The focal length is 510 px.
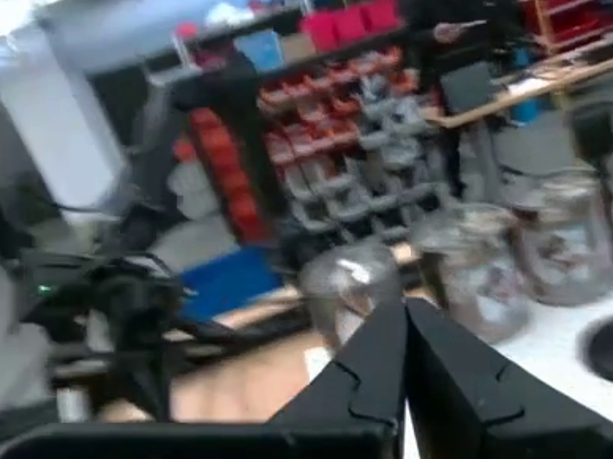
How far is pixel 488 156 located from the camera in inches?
105.19

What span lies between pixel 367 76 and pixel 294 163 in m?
0.512

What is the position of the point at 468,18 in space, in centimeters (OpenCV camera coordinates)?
(72.1, -94.1, 221.9)

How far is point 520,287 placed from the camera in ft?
1.272

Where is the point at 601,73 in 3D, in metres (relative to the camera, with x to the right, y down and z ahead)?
(1.358, -0.722, 2.244)

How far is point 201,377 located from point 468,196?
279.9 centimetres

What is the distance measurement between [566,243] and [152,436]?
0.395m

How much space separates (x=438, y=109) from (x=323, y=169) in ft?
2.037

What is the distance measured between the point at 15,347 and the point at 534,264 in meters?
4.103

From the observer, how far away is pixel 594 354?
324 mm

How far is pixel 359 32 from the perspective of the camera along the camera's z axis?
87.56 inches

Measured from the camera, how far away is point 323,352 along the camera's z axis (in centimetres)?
47.2

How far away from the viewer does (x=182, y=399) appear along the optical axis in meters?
0.752

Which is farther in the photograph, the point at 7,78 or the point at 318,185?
the point at 7,78

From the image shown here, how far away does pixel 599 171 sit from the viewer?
0.950 ft

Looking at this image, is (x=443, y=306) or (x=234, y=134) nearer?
(x=443, y=306)

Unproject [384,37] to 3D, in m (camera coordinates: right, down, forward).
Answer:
(0.348, -0.849, 2.237)

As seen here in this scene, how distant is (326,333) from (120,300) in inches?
10.35

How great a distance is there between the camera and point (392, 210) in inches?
98.39

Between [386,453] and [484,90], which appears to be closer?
[386,453]

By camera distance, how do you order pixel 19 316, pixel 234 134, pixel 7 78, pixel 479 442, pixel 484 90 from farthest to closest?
1. pixel 7 78
2. pixel 484 90
3. pixel 234 134
4. pixel 19 316
5. pixel 479 442

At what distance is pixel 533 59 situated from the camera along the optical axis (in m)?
2.797

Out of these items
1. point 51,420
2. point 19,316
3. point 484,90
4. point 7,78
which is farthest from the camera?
point 7,78
